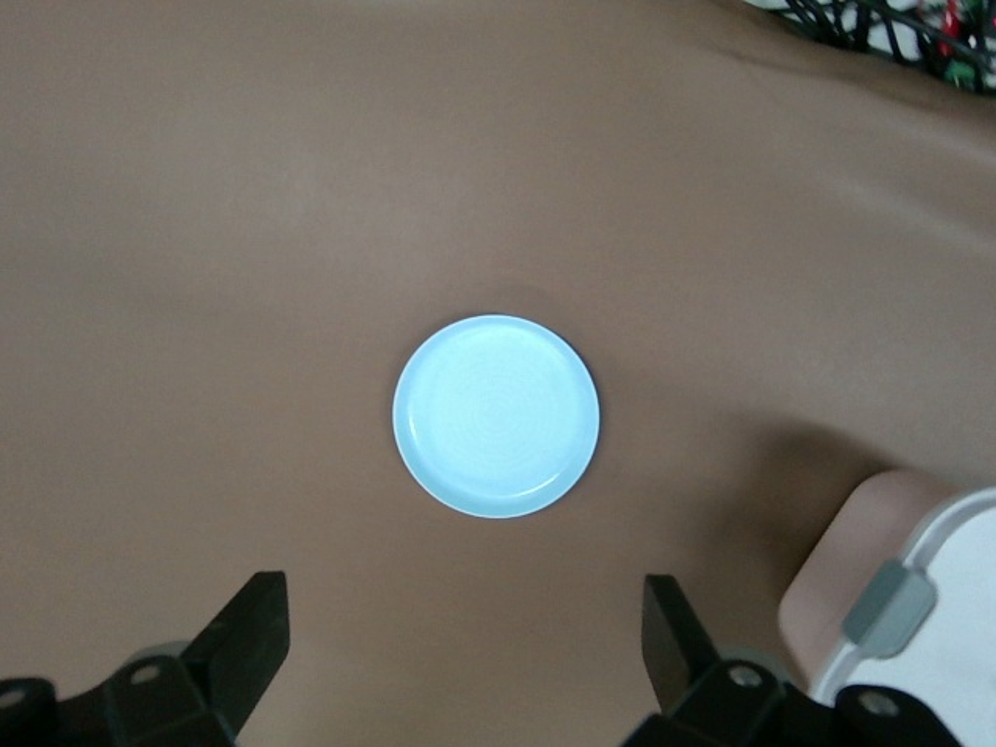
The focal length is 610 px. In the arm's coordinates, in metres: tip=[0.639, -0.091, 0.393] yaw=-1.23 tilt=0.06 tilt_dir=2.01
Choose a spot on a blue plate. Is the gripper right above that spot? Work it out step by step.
Blue plate: at (495, 414)
Going straight down, the gripper lands at: (516, 408)
Gap right in the picture ≈ -0.019 m
Gap up in the picture ≈ -0.006 m
Picture right, in the arm's axes = (cos(yaw), sin(yaw)) = (cos(-1.23), sin(-1.23)) = (0.334, -0.942)
Picture up, in the arm's axes = (-sin(yaw), cos(yaw)) = (0.942, 0.334)
Move = gap right · picture right + gap up · picture up = -0.019 · (0.334, -0.942) + (-0.006) · (0.942, 0.334) = (-0.012, 0.016) m
Goal = tip + move = (0.639, -0.091) + (-0.012, 0.016) = (0.627, -0.075) m
Distance to move = √((-0.012)² + 0.016²) = 0.02000 m
Lined up (within 0.02 m)? 0.02000 ≥ 0.02, so no
